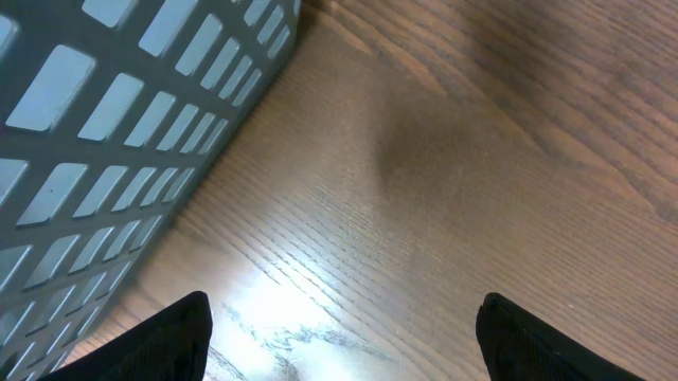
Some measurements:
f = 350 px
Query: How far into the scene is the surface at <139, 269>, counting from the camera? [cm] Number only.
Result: 25.7
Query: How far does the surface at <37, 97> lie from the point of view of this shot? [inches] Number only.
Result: 3.6
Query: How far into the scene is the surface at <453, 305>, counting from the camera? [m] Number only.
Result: 0.246
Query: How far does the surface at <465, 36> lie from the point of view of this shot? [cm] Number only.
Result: 24.9
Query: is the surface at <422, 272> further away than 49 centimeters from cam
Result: no
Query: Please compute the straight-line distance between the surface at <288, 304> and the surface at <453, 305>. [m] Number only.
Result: 0.121
